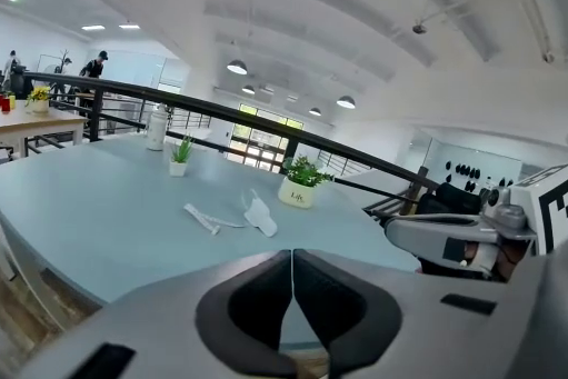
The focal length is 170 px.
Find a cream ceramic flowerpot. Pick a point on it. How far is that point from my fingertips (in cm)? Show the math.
Where the fingertips would meet: pixel (303, 248), depth ≈ 11.0 cm
Cream ceramic flowerpot: pixel (294, 195), depth ≈ 55.2 cm
Forward = object depth - fingertip depth = 55.2 - 11.0 = 44.2 cm
Right of the fingertips ≈ 0.0 cm
Down from the fingertips ≈ 2.6 cm
Distance = sqrt(forward^2 + right^2 + down^2) = sqrt(44.2^2 + 0.0^2 + 2.6^2) = 44.3 cm
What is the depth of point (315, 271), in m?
0.09
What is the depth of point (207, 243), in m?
0.27
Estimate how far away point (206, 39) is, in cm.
366.0
